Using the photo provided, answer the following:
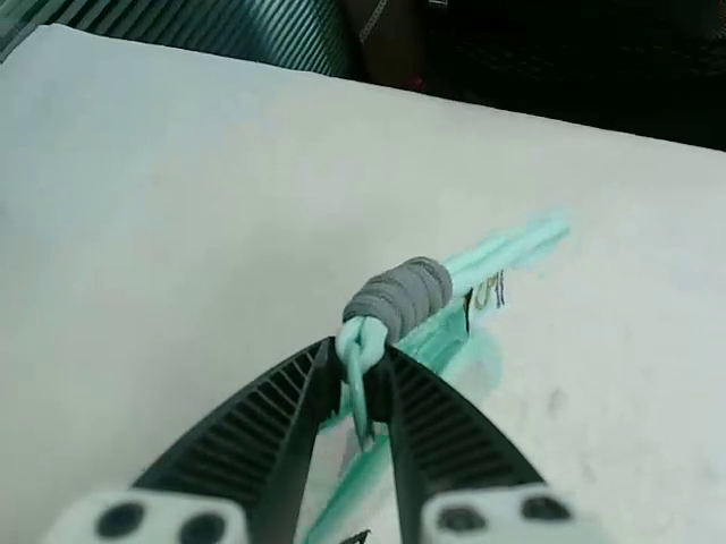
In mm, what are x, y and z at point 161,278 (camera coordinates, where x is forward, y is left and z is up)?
(427, 162, -11)

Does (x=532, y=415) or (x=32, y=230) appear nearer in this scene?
(x=532, y=415)

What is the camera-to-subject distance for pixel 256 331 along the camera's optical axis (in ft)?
1.29

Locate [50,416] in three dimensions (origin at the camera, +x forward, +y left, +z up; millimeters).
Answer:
(395, 234, -116)

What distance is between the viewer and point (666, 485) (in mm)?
311

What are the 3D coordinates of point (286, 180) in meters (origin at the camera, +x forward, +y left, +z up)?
(0.445, 0.061, 0.073)

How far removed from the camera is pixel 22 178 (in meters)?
0.50

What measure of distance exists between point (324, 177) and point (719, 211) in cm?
29.7

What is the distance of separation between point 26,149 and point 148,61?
0.15 m

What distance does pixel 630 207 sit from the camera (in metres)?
0.38

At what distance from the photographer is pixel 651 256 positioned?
366 millimetres

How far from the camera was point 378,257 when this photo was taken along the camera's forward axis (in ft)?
1.31

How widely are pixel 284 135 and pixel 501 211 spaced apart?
8.06 inches

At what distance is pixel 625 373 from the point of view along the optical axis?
13.42 inches

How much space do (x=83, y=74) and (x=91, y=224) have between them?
19.3 cm

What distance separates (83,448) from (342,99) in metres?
0.35

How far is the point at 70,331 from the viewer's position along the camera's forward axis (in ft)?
1.39

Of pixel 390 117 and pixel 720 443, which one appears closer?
pixel 720 443

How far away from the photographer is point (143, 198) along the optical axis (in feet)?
1.52

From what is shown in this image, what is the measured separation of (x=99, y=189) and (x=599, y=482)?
18.34 inches

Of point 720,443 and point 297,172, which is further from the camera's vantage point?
point 297,172
